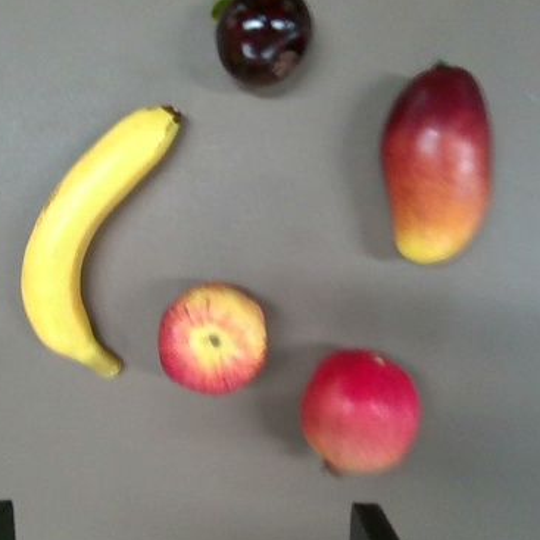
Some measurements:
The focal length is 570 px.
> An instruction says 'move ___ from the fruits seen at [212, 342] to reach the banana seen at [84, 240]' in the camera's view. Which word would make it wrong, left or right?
Right
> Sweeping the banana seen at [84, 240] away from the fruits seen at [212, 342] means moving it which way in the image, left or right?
Left
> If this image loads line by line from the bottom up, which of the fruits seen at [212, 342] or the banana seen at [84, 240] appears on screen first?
The fruits
